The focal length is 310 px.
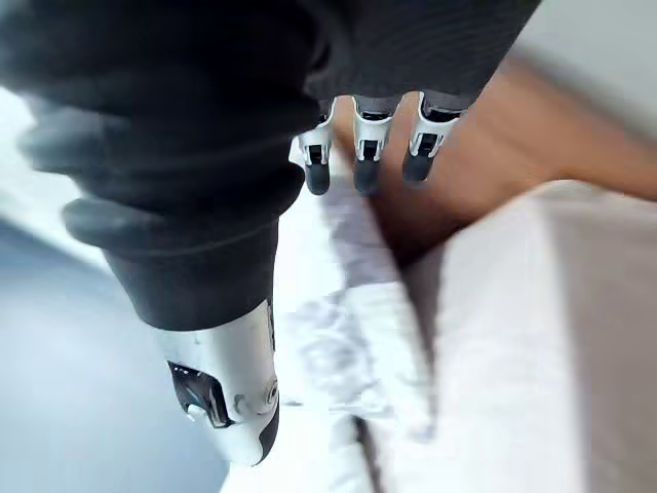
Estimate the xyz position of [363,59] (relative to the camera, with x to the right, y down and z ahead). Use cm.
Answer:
(0.9, -4.0, 6.3)

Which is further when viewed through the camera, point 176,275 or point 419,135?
point 419,135

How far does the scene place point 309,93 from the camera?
6.2 cm

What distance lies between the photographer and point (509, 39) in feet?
0.242

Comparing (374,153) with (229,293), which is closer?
(229,293)

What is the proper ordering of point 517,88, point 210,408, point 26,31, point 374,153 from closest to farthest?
1. point 26,31
2. point 210,408
3. point 374,153
4. point 517,88

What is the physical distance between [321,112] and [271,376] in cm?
8.6

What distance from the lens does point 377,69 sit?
6.8cm

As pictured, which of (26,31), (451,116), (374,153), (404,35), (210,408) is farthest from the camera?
(374,153)

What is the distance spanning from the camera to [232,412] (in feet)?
0.283

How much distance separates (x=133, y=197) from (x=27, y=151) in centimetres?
1.8

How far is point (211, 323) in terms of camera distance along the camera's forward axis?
73 millimetres

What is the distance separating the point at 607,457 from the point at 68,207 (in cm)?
31.8

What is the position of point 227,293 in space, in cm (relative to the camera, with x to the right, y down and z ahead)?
(-2.0, 0.8, 6.8)

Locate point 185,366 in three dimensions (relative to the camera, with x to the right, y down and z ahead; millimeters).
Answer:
(-34, 27, 79)

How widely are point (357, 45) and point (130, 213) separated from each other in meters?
0.050

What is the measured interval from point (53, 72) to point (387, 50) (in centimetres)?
5.6

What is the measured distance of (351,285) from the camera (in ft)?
1.456

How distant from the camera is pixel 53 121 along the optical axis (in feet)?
0.150

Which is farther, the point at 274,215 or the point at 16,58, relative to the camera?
the point at 274,215

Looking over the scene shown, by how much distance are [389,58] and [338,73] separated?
1.1cm

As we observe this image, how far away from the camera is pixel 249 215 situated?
0.192 ft

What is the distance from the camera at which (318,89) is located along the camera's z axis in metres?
0.067
